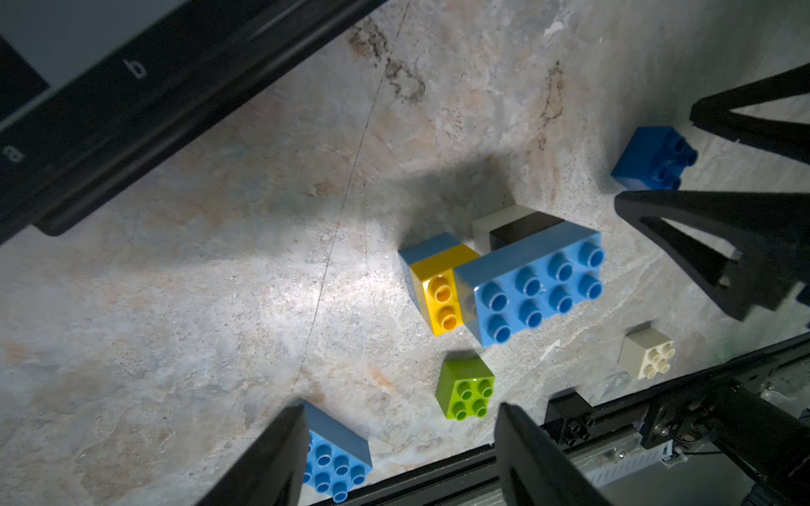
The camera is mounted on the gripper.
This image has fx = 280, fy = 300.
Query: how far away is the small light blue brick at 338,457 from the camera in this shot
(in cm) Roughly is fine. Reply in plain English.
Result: 18 cm from the camera.
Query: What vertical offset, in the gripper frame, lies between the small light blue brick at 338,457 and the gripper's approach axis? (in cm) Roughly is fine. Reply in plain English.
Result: The small light blue brick at 338,457 is 10 cm down.
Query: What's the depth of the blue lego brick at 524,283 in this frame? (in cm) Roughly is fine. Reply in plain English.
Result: I'd say 12 cm.
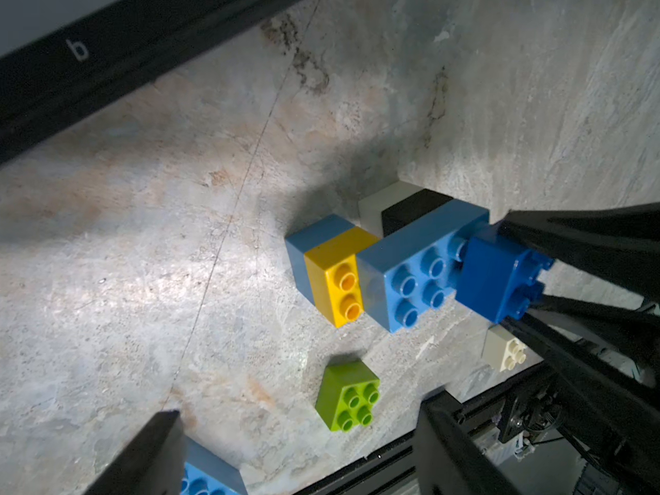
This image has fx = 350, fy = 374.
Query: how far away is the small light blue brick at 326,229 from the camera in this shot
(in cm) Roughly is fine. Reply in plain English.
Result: 18 cm from the camera.
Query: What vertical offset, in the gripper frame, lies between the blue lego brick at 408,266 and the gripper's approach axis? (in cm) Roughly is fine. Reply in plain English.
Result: The blue lego brick at 408,266 is 1 cm up.
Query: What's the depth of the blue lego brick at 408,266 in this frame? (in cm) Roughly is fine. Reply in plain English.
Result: I'd say 15 cm.
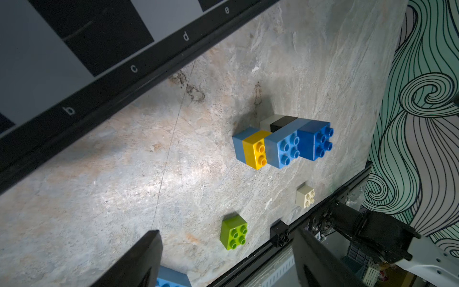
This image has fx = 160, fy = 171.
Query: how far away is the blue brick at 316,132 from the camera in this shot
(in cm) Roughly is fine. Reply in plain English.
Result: 17 cm from the camera.
